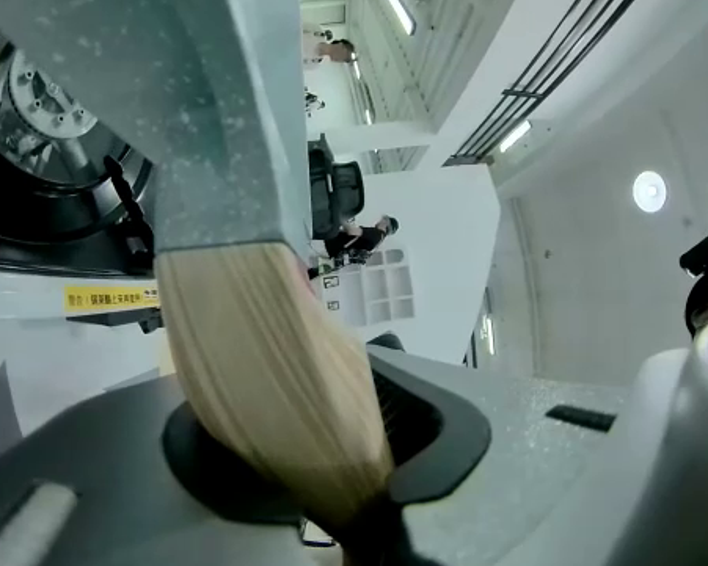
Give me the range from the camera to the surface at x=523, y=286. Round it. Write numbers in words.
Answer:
five hundred four centimetres
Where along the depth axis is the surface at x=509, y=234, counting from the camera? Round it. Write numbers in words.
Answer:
five hundred twenty-two centimetres
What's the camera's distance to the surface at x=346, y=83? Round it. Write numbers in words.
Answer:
four hundred three centimetres
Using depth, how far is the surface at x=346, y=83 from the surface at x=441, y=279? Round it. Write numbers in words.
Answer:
four hundred fifty-three centimetres
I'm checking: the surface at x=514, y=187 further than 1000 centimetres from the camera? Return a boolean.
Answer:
false
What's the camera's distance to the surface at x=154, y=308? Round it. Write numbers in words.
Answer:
fifteen centimetres
